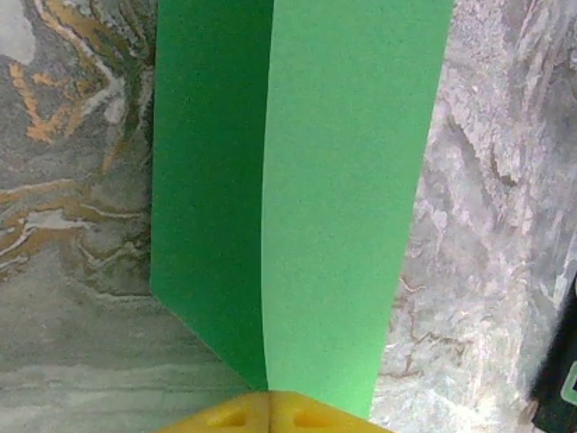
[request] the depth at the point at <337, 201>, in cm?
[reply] 10.1
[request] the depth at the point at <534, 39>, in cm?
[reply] 21.4
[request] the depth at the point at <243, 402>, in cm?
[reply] 8.5
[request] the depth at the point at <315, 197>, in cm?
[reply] 9.5
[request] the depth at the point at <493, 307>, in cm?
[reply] 27.2
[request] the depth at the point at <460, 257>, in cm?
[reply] 22.3
